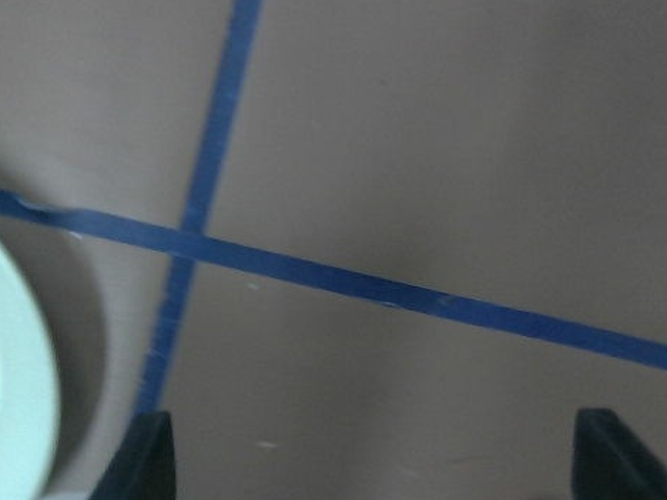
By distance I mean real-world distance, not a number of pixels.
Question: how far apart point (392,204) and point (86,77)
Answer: Around 11.8 centimeters

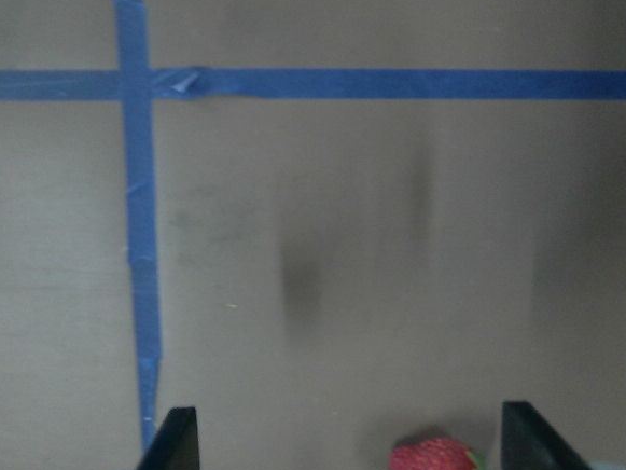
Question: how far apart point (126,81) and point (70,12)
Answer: Around 2.7 centimeters

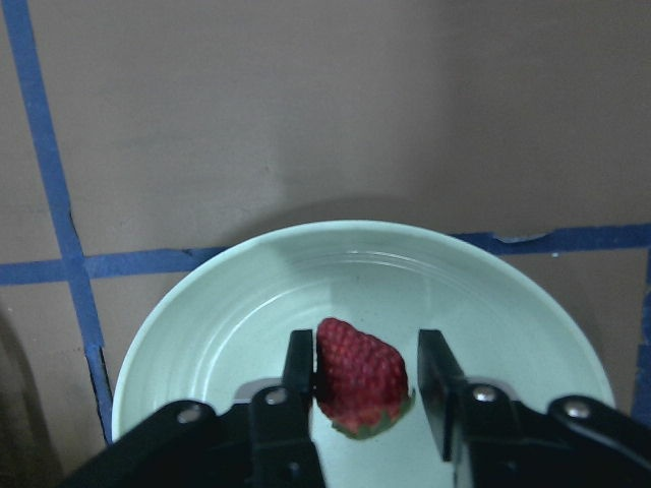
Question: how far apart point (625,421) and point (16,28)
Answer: Around 23.0 centimeters

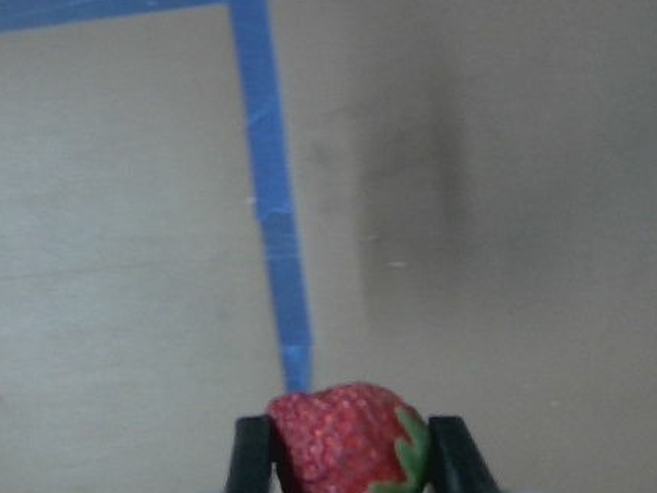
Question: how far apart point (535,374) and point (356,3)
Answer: Around 11.5 centimeters

